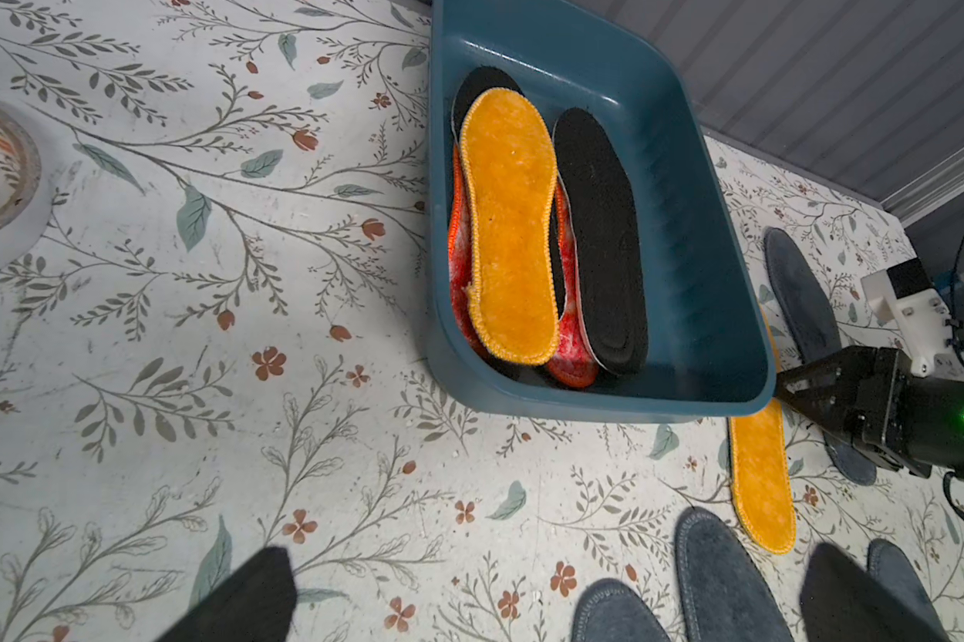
Q: How far does the hand have to reach forward to get level with the black insole seen at <598, 241>?
A: 30.3 cm
Q: Can you see if the black insole seen at <598, 241> is left of the fingertips?
A: No
Q: Please estimate how far the orange insole seen at <509, 226> lies ahead of the gripper tips along its pointing axis.
A: 26.1 cm
